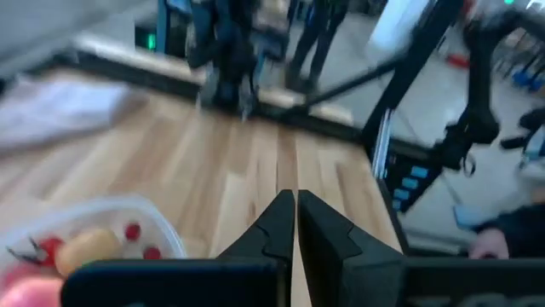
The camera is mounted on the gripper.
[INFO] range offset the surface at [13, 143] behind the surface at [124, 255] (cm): 6
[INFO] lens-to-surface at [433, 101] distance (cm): 323
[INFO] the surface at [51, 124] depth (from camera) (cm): 41
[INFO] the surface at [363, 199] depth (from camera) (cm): 52
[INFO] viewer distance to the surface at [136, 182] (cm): 40
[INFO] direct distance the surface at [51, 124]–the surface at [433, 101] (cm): 363
